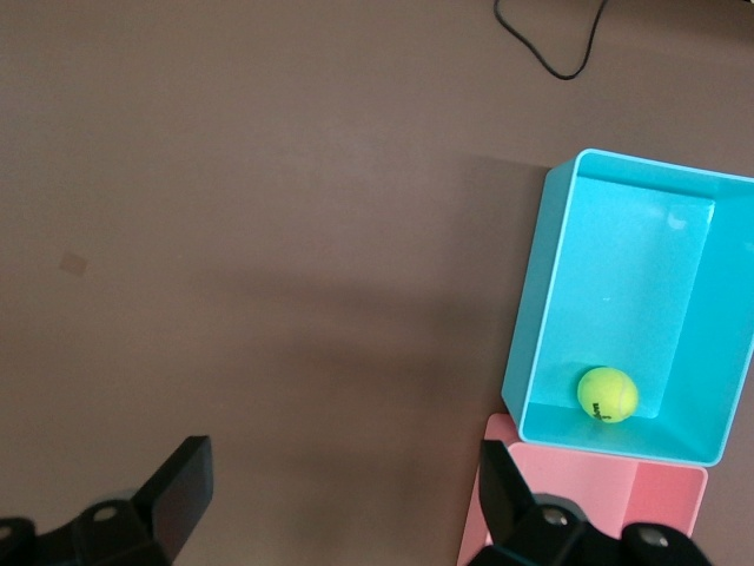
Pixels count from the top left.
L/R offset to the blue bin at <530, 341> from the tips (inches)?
Right by 7.3 in
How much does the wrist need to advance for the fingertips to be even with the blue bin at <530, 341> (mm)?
About 351 mm
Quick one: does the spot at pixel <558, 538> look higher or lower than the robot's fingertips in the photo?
Lower
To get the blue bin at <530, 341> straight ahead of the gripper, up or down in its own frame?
Down
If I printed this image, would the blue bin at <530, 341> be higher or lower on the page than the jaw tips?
Higher
